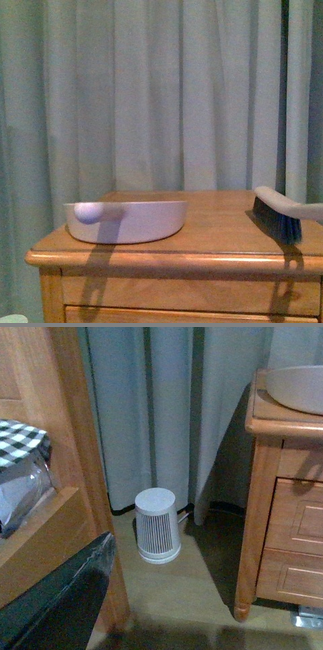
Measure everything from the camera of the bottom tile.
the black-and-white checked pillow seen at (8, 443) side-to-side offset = 23.1 centimeters to the left.
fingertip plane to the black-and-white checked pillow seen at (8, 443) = 22.6 centimeters.
